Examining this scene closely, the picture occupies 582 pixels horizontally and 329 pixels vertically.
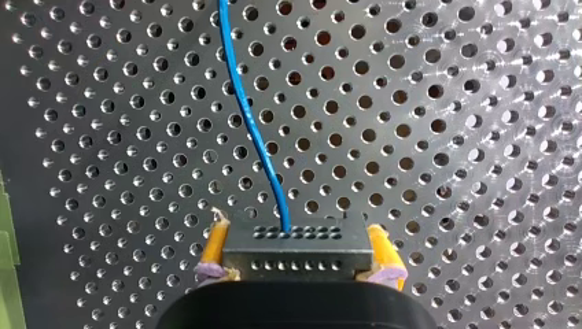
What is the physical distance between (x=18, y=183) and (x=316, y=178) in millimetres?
199

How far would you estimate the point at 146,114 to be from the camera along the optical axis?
260 millimetres

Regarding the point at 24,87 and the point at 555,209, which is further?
the point at 24,87

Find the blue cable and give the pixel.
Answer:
(249, 115)

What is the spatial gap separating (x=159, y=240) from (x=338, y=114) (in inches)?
5.61

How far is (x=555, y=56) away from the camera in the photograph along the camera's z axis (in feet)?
0.74

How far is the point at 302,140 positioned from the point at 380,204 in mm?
62

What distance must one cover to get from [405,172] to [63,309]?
0.25m

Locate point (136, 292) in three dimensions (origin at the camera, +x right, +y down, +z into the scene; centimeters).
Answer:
(-10.6, 7.9, 28.2)

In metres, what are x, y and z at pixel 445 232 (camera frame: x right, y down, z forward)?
(0.091, 0.034, 0.247)

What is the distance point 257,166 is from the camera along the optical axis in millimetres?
262

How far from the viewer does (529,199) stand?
242mm

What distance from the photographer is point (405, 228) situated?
9.89 inches

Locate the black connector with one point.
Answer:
(298, 250)

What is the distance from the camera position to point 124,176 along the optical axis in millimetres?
269

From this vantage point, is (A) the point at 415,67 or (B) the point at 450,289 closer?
(A) the point at 415,67

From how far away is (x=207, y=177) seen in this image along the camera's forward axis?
262 mm

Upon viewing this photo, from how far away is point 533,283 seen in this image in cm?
24.6
